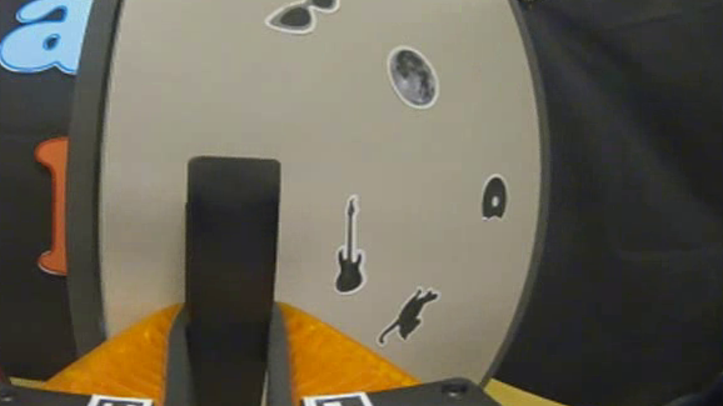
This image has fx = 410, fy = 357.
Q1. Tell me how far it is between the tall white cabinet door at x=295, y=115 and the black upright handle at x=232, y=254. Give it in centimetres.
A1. about 11.0 cm

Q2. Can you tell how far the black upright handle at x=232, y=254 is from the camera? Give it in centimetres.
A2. about 13.6 cm

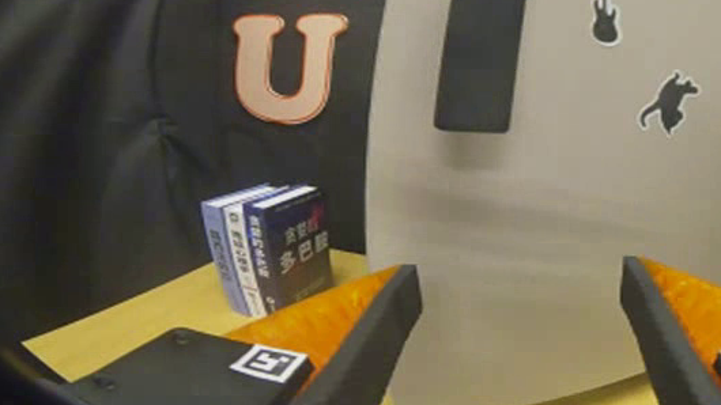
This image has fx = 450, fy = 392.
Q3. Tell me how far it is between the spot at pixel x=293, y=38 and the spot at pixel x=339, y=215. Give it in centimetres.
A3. about 50.4 cm

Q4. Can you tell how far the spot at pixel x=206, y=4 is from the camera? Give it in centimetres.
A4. about 110.8 cm

